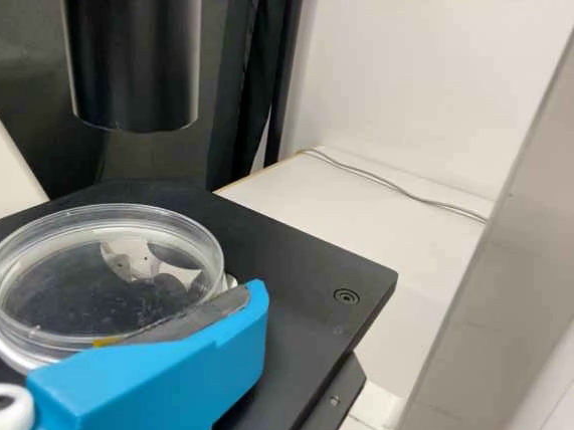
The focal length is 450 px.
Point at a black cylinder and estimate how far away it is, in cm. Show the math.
Location: (133, 49)
Opposite edges: (69, 66), (198, 66)
Size in the image = 198 - 69 = 129 px
Physical size ~ 4.1 cm
Depth = focal length * physical size / size in the image = 450 * 4.1 / 129 = 14.3 cm
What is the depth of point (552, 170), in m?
0.089
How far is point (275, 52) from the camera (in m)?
0.855
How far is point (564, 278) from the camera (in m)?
0.095
